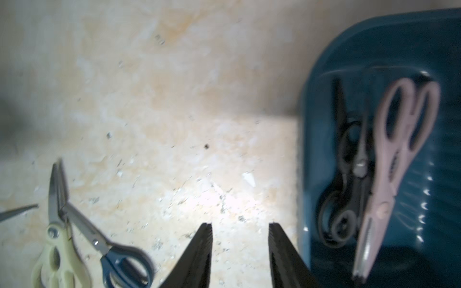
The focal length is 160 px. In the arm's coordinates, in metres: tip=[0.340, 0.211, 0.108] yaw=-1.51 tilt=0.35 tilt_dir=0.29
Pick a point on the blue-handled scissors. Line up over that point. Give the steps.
Blue-handled scissors: pixel (120, 272)
Spot straight below the gripper: (243, 176)
Offset right in the image ~ -0.160 m
Offset up in the image ~ -0.126 m
Image right, in the arm's axes = (cos(yaw), sin(yaw)) = (cos(-1.51), sin(-1.51)) = (0.061, -0.998)
Image up, in the arm's axes = (-sin(yaw), cos(yaw)) = (0.998, 0.061)
Move = offset right * image right + offset up * image up = -0.160 * (0.061, -0.998) + (-0.126) * (0.998, 0.061) = (-0.136, 0.152) m
Target = tip + move = (0.340, 0.211) + (-0.136, 0.152) = (0.204, 0.363) m
Distance to move = sqrt((-0.136)**2 + 0.152**2) = 0.204 m
Lined up to begin with (within 0.02 m)? 0.204 >= 0.02, so no
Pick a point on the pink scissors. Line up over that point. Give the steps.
Pink scissors: pixel (396, 152)
Spot straight below the gripper: (243, 176)
Offset right in the image ~ 0.146 m
Offset up in the image ~ 0.035 m
Image right, in the arm's axes = (cos(yaw), sin(yaw)) = (cos(-1.51), sin(-1.51)) = (0.061, -0.998)
Image up, in the arm's axes = (-sin(yaw), cos(yaw)) = (0.998, 0.061)
Move = offset right * image right + offset up * image up = 0.146 * (0.061, -0.998) + 0.035 * (0.998, 0.061) = (0.044, -0.144) m
Target = tip + move = (0.340, 0.211) + (0.044, -0.144) = (0.384, 0.067) m
Distance to move = sqrt(0.044**2 + (-0.144)**2) = 0.151 m
Lined up to begin with (within 0.02 m)? 0.151 >= 0.02, so no
